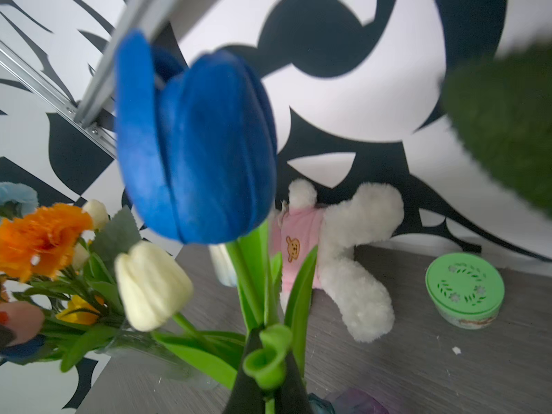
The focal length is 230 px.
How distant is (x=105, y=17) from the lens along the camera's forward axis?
0.323 m

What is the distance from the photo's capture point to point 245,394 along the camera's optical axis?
0.202ft

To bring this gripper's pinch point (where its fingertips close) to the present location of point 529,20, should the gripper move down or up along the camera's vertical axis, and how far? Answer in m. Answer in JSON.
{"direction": "up", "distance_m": 0.160}

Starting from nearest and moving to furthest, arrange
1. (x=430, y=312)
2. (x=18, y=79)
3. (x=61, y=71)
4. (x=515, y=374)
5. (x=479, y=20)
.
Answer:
(x=479, y=20) < (x=515, y=374) < (x=430, y=312) < (x=61, y=71) < (x=18, y=79)

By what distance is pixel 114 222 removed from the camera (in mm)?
350

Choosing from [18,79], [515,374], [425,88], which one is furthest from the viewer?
[18,79]

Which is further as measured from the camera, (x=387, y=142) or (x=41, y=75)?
(x=41, y=75)

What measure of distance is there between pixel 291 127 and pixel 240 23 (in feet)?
0.406

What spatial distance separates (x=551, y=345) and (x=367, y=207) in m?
0.212

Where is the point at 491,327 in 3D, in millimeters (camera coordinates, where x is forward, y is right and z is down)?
(251, 241, 125)

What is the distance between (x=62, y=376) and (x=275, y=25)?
2.928ft

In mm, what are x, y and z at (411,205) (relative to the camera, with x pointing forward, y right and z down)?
(313, 186, -3)

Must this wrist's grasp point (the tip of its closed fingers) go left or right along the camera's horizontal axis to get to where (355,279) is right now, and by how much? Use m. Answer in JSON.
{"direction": "right", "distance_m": 0.098}

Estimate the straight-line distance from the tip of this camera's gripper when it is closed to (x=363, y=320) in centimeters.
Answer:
20.7

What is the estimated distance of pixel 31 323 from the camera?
0.209 m

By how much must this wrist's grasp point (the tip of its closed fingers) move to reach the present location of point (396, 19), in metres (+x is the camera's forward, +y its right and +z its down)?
(0.080, 0.090, -0.185)

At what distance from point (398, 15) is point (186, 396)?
0.584m

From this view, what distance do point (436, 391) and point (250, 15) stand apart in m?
0.416

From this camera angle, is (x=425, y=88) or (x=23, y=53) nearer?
(x=425, y=88)

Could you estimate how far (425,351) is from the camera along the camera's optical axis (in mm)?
271

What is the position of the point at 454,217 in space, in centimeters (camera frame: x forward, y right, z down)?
(29.0, 22.9, 1.2)

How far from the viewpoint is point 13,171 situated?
546 millimetres

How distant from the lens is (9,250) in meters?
0.193

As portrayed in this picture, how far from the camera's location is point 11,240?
0.196 meters

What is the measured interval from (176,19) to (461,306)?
17.19 inches

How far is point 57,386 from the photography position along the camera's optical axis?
1.992ft

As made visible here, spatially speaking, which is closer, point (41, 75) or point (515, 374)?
point (515, 374)
